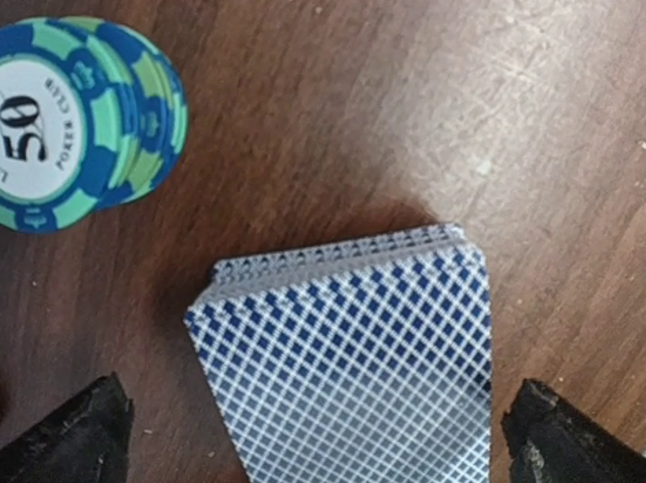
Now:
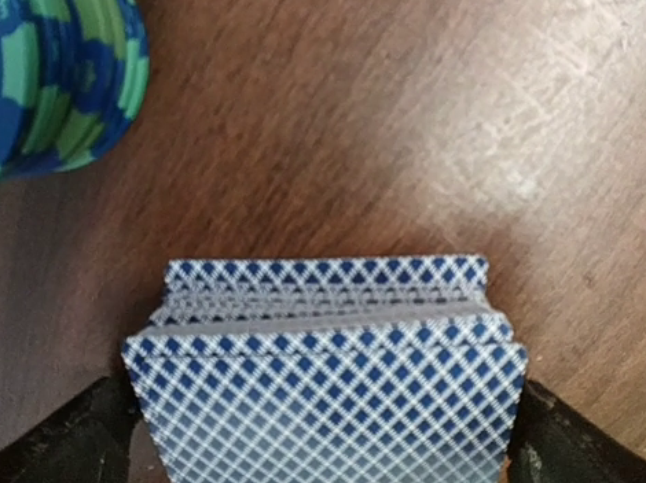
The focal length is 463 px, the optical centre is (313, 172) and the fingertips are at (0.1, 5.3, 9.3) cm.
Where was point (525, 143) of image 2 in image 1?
[478, 132]
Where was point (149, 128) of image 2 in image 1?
[192, 159]
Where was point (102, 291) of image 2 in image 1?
[162, 298]
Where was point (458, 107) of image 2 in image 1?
[423, 113]
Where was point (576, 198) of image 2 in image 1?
[524, 168]
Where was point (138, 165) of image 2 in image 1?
[186, 190]
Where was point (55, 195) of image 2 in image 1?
[116, 224]
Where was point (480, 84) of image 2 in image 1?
[437, 94]
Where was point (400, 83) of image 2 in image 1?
[379, 101]
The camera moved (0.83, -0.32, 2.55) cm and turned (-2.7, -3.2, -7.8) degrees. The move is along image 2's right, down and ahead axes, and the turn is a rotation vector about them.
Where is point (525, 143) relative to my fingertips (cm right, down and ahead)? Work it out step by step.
Same point in image 1: (478, 132)
Lens distortion: too large to triangulate
Estimated depth: about 7.6 cm
Right of the camera: about 3.8 cm
Down from the camera: about -0.5 cm
From the fingertips = (right, down, depth) - fingertips = (3.8, -0.5, 7.6) - (0.1, 5.3, 9.3) = (3.7, -5.8, -1.7) cm
Is that point where the fingertips would close? no
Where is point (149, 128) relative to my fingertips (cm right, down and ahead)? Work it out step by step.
Same point in image 1: (192, 159)
Lens distortion: small
Corrected for the turn = (192, 159) rotated by (2.7, 3.2, 7.8) degrees = (223, 123)
Parallax in x = 223 - 149 = 74 px
Pixels from centre = 223 - 313 = -90 px
Depth = (focal length * move right - pixels from centre * move ahead) / parallax = (463 * 0.83 - (-90) * 2.55) / 74 = (384.29 - (-229.5)) / 74 = 613.79 / 74 = 8.3 cm
Right of the camera: about -3.1 cm
Down from the camera: about -0.8 cm
From the fingertips = (right, down, depth) - fingertips = (-3.1, -0.8, 8.3) - (0.1, 5.3, 9.3) = (-3.2, -6.1, -1.0) cm
Is that point where the fingertips would close? no
